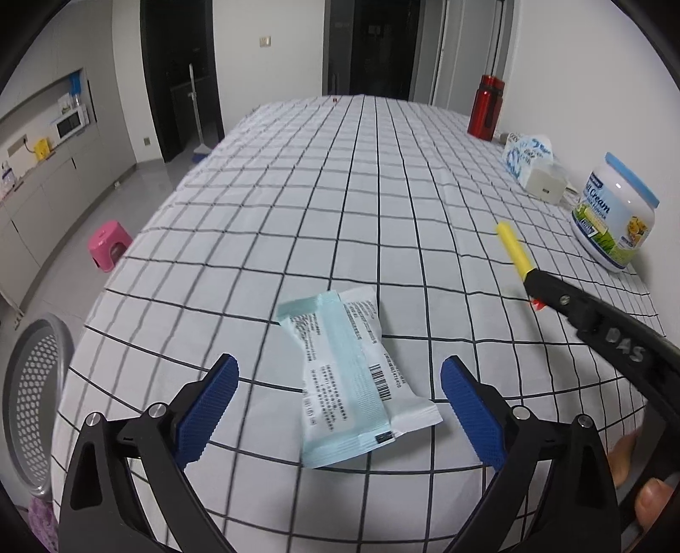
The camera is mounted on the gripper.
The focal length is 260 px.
* **the white box at (546,183) → point (251,101) length:** 222 cm
* **the tissue pack at (527,155) → the checked tablecloth at (361,192) length:** 32 cm
* **point (148,206) → the red bottle at (485,106) length:** 218 cm
* **point (169,425) → the dart at (513,246) length:** 21 cm
* **point (285,168) → point (304,238) length:** 16 cm
* **point (177,374) → point (215,485) length:** 8 cm
